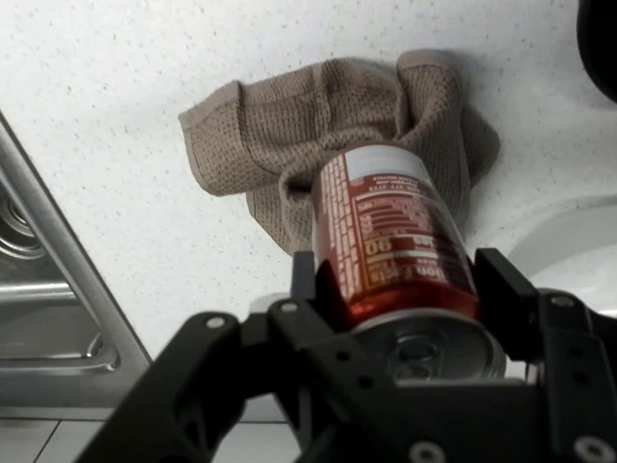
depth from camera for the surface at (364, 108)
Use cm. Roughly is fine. 35 cm
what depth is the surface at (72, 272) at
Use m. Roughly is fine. 0.51 m
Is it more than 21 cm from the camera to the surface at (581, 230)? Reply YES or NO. YES
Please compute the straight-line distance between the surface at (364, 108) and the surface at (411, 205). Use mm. 207 mm
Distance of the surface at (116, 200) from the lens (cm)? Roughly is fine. 44 cm
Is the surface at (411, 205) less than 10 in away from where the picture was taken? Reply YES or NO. YES
